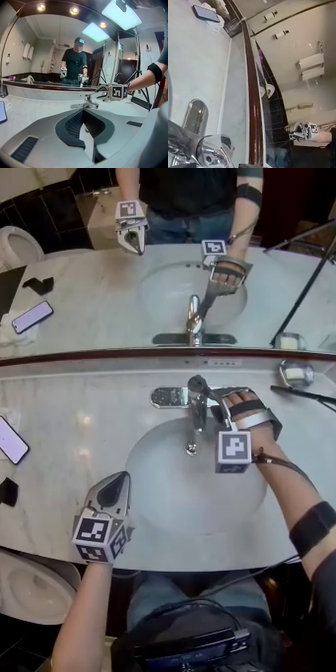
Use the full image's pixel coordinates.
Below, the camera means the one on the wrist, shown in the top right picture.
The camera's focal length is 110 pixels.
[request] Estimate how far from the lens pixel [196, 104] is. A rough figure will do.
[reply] The depth is 9 inches.
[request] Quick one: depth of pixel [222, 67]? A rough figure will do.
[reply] Depth: 18 inches.
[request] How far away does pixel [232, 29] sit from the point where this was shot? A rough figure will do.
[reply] Around 30 inches.
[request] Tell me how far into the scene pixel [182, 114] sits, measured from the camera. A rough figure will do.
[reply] Close to 8 inches.
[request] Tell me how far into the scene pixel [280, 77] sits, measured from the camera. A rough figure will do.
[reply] I'd say 67 inches.
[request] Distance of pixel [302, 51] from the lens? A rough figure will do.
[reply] Somewhere near 55 inches.
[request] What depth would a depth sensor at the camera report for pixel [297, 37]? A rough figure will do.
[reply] About 51 inches from the camera.
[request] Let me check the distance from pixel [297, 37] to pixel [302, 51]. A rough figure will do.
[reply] ~8 inches
